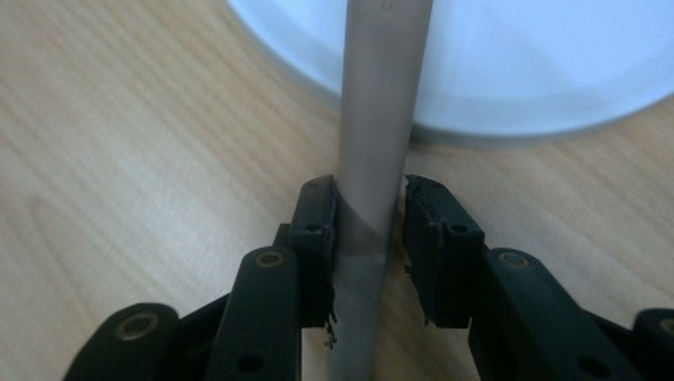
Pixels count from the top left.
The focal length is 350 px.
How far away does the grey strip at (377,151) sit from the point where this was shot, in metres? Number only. 0.074
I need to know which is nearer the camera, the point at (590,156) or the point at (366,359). point at (366,359)
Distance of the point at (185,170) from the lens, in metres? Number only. 0.116
